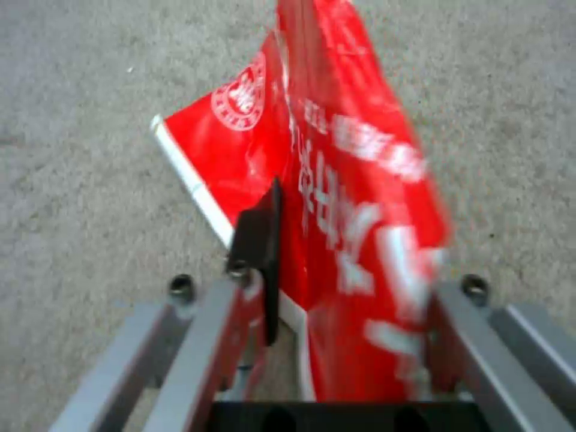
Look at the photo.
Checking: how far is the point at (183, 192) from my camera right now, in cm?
14.4
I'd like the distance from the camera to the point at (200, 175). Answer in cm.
13.8
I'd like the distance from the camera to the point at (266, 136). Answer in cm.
14.0
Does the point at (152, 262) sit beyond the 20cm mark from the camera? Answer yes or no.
no
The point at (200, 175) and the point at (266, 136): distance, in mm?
35
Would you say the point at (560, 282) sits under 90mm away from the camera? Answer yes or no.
no
